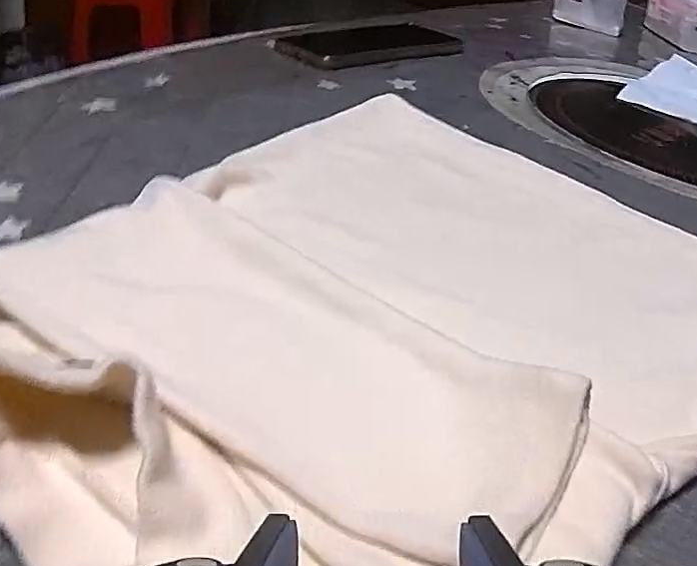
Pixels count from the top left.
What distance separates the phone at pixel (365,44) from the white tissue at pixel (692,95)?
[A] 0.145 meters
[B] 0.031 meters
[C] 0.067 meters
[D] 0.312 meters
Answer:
D
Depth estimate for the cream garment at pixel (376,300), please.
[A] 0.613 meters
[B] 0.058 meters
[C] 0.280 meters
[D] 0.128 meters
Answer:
C
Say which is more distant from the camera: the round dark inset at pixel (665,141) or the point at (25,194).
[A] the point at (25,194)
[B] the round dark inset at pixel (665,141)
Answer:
B
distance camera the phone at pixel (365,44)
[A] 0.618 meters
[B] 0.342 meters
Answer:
A
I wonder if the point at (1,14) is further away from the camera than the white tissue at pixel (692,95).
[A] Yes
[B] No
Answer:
A
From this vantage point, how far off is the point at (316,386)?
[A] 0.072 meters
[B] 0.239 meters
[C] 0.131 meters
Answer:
B
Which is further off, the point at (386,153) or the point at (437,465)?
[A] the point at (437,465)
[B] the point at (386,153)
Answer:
B
